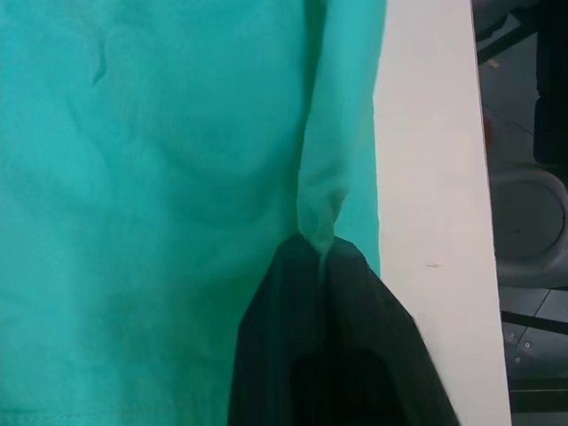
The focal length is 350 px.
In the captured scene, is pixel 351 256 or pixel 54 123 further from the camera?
pixel 54 123

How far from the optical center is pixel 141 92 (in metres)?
0.106

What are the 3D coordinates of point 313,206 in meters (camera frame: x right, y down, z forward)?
(0.009, -0.002, 0.094)

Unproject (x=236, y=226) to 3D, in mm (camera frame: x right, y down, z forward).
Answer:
(-13, 3, 101)

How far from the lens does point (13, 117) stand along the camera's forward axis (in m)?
0.105

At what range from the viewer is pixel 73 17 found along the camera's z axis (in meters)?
0.105

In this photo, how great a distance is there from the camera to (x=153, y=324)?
0.322ft

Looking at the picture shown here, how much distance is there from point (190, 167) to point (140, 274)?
0.112ft

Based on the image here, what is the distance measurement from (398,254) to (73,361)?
0.104 meters

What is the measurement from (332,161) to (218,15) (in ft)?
0.182

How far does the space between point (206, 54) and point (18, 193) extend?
6.9 centimetres

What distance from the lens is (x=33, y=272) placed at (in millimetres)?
101

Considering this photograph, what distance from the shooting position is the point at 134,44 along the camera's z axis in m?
0.106

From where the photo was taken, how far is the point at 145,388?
97mm

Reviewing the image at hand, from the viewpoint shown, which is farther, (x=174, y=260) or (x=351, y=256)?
(x=174, y=260)

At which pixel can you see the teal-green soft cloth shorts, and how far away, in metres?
(178, 177), 0.104 metres

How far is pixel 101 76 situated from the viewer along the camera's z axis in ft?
0.349
